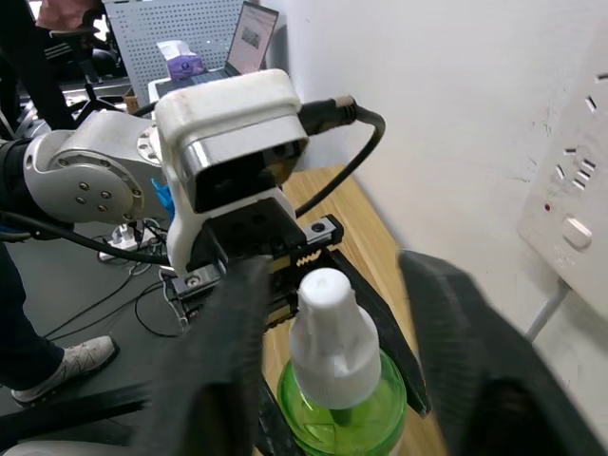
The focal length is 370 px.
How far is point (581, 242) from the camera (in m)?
0.19
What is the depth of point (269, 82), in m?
0.12
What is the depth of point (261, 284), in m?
0.08
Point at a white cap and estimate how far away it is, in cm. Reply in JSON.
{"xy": [334, 346], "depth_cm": 11.4}
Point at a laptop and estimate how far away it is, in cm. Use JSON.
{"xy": [256, 23], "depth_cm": 90.7}
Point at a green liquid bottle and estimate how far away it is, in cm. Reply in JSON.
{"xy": [343, 401], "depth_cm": 12.1}
